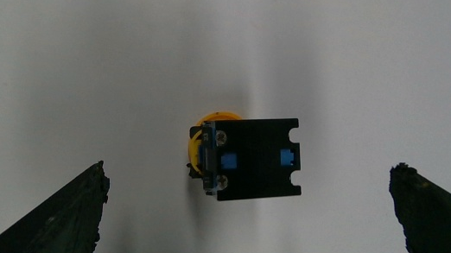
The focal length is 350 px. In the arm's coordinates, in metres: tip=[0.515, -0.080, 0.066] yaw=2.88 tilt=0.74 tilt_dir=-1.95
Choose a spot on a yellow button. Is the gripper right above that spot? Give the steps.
Yellow button: pixel (256, 158)
Where the gripper would land: (232, 178)
Offset right in the image ≈ 0.009 m
Offset up in the image ≈ 0.006 m
Image right, in the arm's axes = (cos(yaw), sin(yaw)) = (cos(2.88), sin(2.88)) = (-0.966, 0.259)
Image up, in the arm's axes = (-sin(yaw), cos(yaw)) = (-0.259, -0.966)
Move = offset right * image right + offset up * image up = 0.009 * (-0.966, 0.259) + 0.006 * (-0.259, -0.966) = (-0.010, -0.003) m
New position = tip + move = (0.515, -0.080) + (-0.010, -0.003) = (0.505, -0.083) m
Distance to move = sqrt((-0.010)^2 + (-0.003)^2) = 0.010 m
Lined up (within 0.02 m)? 0.010 < 0.02, so yes
